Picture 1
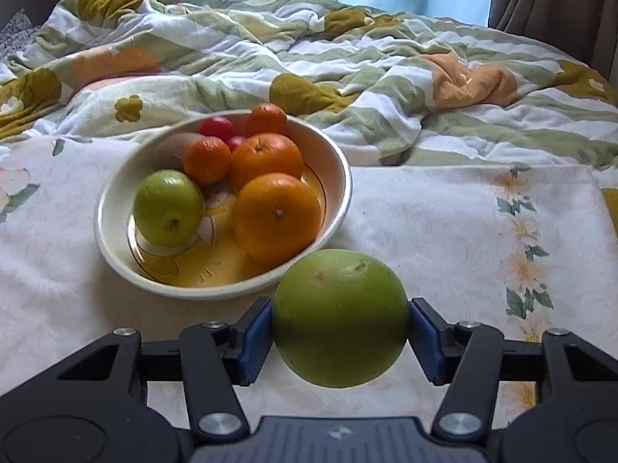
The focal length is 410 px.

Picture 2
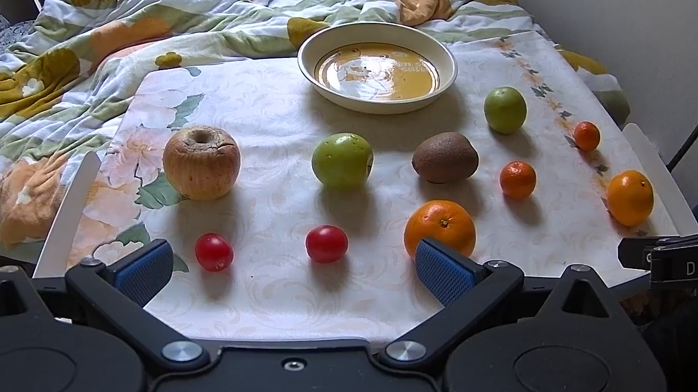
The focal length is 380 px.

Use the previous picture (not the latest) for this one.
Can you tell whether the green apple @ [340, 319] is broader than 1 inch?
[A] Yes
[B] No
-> [A] Yes
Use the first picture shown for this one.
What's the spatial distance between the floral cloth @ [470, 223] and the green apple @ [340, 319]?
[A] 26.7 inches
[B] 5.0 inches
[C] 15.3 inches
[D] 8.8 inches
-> [D] 8.8 inches
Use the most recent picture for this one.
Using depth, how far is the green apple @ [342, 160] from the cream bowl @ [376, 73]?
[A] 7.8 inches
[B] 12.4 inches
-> [A] 7.8 inches
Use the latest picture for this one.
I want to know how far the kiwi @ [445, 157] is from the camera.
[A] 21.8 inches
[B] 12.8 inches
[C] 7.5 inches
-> [B] 12.8 inches
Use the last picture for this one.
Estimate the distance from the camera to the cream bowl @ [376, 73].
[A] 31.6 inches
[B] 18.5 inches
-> [B] 18.5 inches
